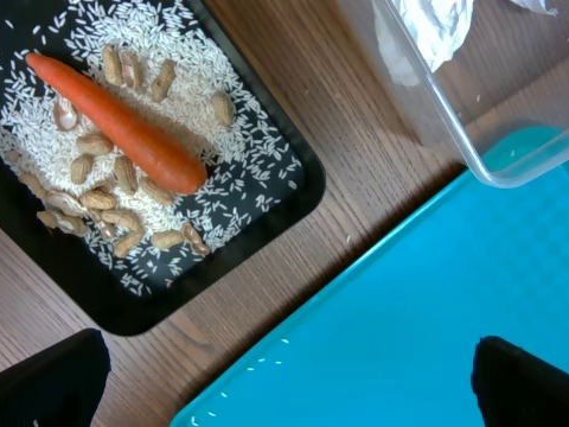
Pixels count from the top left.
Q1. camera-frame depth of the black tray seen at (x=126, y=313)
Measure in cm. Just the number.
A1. 28.4

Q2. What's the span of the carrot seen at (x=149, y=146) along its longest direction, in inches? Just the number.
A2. 4.9

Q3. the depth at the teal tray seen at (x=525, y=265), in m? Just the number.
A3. 0.310

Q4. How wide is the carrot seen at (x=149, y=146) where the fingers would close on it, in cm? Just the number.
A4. 2.3

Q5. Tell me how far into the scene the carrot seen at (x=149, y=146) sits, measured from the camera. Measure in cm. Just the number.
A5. 24.6

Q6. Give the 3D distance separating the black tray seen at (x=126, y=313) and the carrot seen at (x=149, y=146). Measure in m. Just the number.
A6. 0.127

